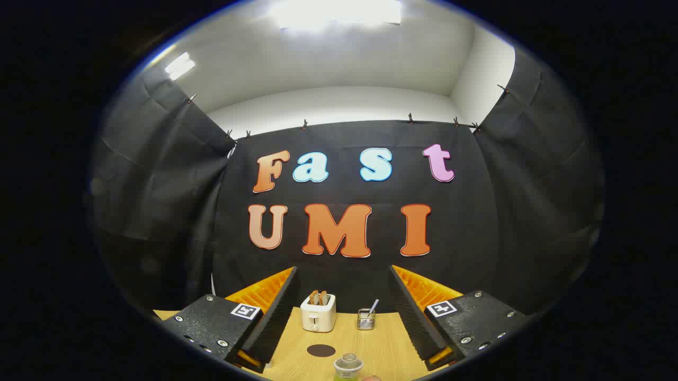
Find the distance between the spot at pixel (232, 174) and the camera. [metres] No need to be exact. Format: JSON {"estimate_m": 1.15}
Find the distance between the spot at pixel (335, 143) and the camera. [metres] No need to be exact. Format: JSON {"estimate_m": 1.07}
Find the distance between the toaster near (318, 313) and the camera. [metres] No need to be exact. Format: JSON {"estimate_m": 0.48}
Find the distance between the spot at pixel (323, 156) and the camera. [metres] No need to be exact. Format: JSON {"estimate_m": 1.03}
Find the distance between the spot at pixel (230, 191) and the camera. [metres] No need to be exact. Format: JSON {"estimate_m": 1.08}
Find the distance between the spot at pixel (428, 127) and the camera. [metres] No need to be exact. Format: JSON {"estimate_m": 1.00}
